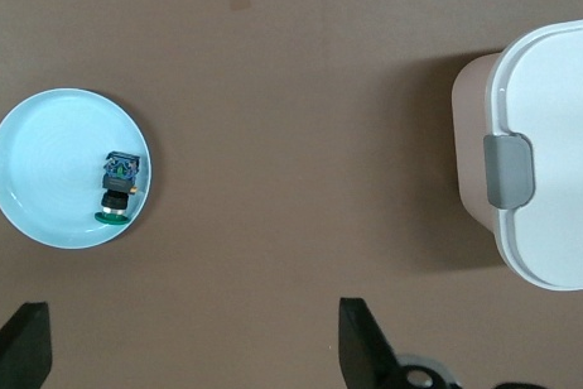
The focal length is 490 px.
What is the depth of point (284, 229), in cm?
57.7
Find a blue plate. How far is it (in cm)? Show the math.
Position in the image: (52, 144)
Endpoints: (70, 89), (70, 248)
Span in the image = 248 - 89 = 159 px
Actual span ≈ 18.3 cm
Depth = focal length × actual span / span in the image = 490 × 18.3 / 159 = 56.4 cm
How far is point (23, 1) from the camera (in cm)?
55.0
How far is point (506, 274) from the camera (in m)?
0.582
